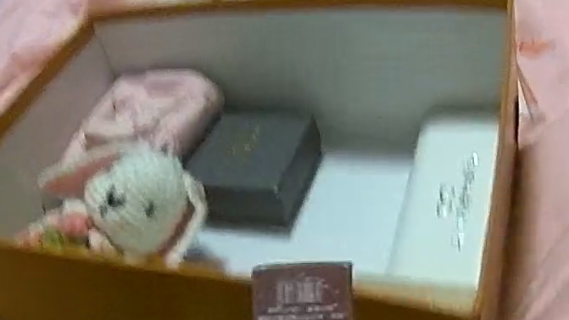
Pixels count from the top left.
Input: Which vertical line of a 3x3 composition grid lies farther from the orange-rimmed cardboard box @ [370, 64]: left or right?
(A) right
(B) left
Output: (B)
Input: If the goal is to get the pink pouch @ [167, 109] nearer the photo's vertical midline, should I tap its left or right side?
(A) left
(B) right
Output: (A)
